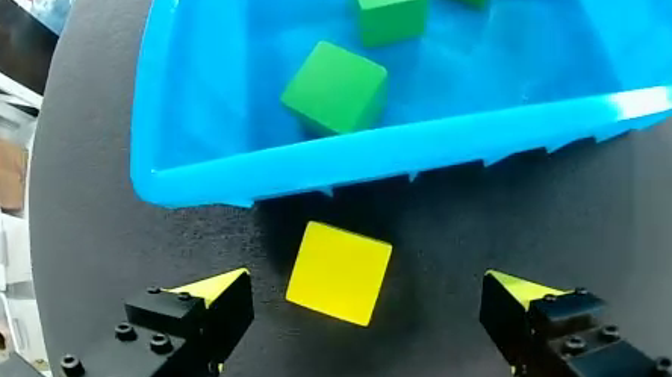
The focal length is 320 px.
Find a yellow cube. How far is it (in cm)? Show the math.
Pixel: (339, 267)
Edge pixels: (297, 260), (380, 286)
Span in pixels = sqrt((380 - 297)^2 + (286 - 260)^2) = 87 px
True span ≈ 2.9 cm
Distance = focal length * true span / span in pixels = 320 * 2.9 / 87 = 10.7 cm
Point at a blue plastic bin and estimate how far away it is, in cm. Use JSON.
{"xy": [598, 61], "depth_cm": 14.2}
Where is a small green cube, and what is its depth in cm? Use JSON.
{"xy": [336, 93], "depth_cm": 11.1}
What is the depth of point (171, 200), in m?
0.069
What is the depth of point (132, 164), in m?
0.069
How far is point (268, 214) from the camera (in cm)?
13.7
